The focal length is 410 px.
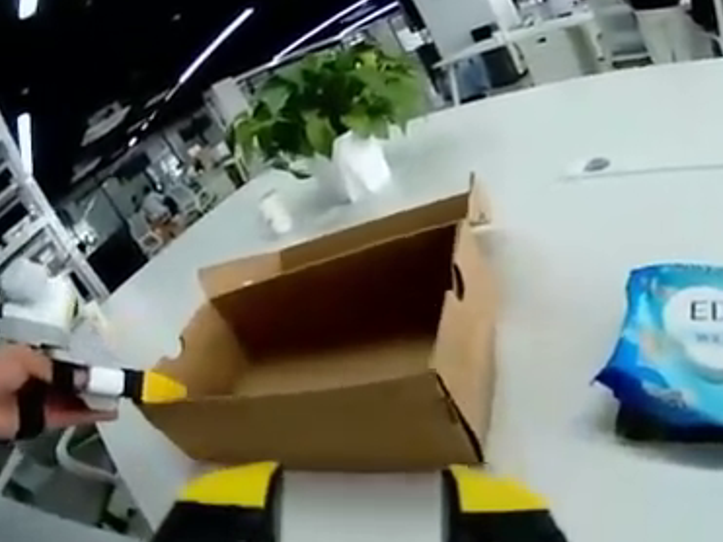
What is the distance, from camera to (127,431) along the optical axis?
458 millimetres

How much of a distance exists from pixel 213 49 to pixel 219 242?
5104 mm

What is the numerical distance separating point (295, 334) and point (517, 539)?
1.209 ft

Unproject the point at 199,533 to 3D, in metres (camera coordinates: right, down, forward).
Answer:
(-0.034, 0.054, 0.068)

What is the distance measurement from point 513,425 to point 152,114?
623.7cm

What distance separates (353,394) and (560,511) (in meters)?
0.132

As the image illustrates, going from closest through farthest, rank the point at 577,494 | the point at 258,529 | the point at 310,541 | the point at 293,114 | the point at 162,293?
the point at 258,529 → the point at 577,494 → the point at 310,541 → the point at 293,114 → the point at 162,293

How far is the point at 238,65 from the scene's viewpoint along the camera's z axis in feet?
17.199

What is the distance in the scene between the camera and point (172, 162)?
5.358m

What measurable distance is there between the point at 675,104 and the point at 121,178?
612.7 centimetres

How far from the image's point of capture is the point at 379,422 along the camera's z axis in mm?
220

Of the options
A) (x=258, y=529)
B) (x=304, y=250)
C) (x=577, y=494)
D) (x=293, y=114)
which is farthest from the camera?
(x=293, y=114)

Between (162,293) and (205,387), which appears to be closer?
(205,387)

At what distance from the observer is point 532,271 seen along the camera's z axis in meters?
0.354

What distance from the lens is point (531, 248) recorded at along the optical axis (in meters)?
0.387

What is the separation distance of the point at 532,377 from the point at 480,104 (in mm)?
974

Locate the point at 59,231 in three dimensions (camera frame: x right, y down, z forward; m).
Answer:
(-1.549, -0.213, 1.689)

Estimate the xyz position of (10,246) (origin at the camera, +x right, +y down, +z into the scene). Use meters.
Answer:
(-1.779, -0.135, 1.520)

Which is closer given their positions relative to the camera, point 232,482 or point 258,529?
point 258,529

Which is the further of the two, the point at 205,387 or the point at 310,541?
the point at 205,387

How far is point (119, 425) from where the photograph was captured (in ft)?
1.587

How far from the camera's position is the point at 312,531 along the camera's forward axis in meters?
0.232

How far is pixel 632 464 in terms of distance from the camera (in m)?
0.168
